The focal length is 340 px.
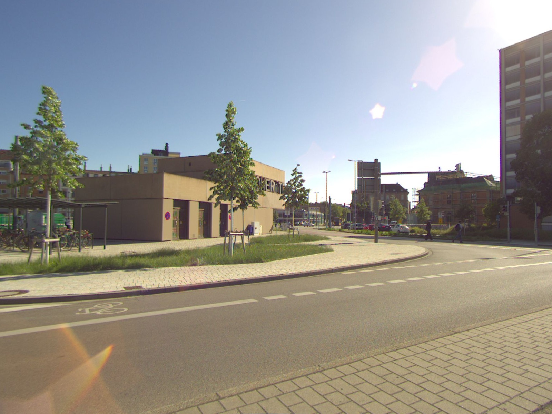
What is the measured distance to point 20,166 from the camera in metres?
11.3

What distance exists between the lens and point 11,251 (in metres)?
15.5

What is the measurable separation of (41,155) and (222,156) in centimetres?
614

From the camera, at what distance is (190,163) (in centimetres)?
3328

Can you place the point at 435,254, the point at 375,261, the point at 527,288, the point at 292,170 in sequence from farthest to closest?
the point at 292,170 → the point at 435,254 → the point at 375,261 → the point at 527,288

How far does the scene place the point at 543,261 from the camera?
12.0 meters

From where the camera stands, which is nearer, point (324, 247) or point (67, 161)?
point (67, 161)

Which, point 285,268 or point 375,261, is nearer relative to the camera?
point 285,268

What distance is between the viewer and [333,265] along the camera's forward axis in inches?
407

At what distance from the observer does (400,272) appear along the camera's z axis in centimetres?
937

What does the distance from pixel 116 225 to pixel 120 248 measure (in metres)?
7.39

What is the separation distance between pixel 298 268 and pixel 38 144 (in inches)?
351

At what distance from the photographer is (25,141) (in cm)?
1119

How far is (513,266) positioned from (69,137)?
14.7 meters

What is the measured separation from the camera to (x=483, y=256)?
13820mm

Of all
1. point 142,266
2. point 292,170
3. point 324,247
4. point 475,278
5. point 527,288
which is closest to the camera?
point 527,288

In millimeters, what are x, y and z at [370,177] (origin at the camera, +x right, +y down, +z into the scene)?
(7349, -2203, 26730)

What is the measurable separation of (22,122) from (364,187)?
71.6 feet

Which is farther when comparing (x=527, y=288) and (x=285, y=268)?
(x=285, y=268)

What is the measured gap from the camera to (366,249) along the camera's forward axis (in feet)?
53.4

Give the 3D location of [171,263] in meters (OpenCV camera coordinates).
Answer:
(-3.56, 1.84, 11.53)

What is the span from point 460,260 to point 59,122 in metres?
14.7

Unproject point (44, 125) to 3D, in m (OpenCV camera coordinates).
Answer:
(-7.87, -2.65, 11.42)
